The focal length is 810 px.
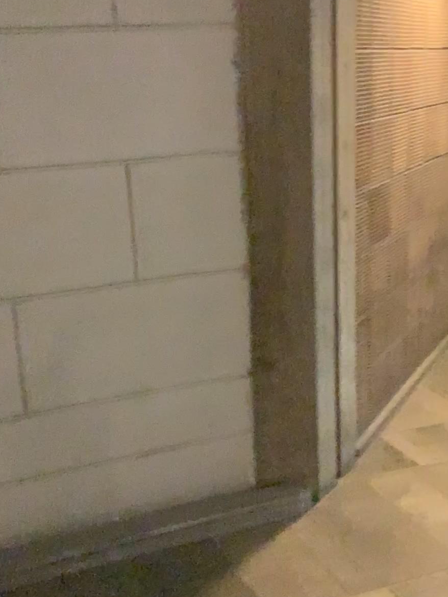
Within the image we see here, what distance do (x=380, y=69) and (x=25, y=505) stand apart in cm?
209

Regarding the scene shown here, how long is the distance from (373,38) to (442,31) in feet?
3.51

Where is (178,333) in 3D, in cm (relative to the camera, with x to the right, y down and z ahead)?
(-16, 12, 279)

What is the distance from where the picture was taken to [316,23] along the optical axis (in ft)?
8.45

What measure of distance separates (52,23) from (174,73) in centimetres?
40

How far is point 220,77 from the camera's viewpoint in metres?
2.63

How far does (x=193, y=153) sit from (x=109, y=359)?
0.74m

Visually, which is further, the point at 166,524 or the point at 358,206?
the point at 358,206

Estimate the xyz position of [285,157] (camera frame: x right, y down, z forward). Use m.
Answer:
(0.20, -0.46, 2.66)

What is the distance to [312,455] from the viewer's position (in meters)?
2.94

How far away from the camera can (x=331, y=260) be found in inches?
112

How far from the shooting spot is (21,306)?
2.57m

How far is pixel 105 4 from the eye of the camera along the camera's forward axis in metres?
2.44

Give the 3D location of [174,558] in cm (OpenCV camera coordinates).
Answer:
(-16, 84, 264)

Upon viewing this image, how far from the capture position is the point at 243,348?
289 centimetres

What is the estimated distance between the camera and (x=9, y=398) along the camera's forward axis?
262 cm

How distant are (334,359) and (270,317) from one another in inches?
12.1

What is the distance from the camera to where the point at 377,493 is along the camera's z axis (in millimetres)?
2975

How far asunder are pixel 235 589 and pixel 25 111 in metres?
1.57
